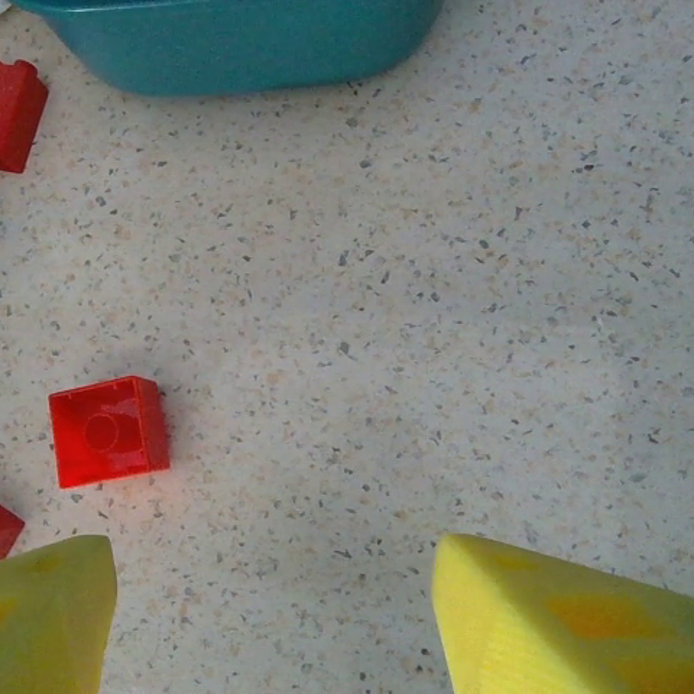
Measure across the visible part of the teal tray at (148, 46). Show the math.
Actual size ~ 11.8 cm
Opposite edges: (68, 47), (417, 47)
Size in pixels = 417 - 68 = 349 px
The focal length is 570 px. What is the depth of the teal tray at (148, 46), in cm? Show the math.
Depth = focal length * actual size / size in pixels = 570 * 11.8 / 349 = 19.3 cm
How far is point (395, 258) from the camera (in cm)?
19.7
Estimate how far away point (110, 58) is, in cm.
18.6
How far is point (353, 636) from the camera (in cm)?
18.1
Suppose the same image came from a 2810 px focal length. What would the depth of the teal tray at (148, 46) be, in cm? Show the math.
Depth = focal length * actual size / size in pixels = 2810 * 11.8 / 349 = 95.0 cm
